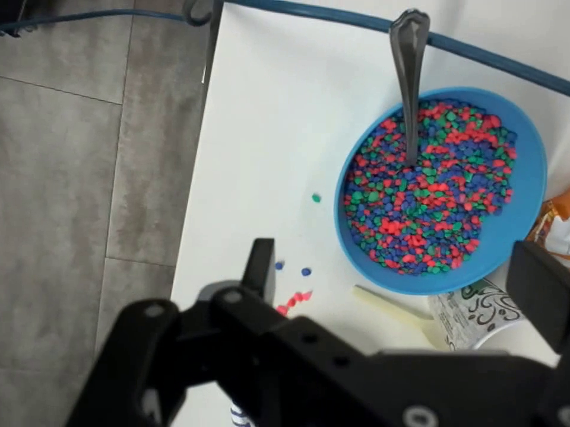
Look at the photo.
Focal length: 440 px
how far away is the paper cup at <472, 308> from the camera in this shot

36.5 centimeters

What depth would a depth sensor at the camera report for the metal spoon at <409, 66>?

27.5 centimeters

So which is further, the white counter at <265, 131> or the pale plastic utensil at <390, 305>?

the pale plastic utensil

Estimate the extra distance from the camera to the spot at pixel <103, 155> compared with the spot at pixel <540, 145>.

90.4 centimeters

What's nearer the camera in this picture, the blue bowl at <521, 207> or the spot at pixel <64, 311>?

the blue bowl at <521, 207>

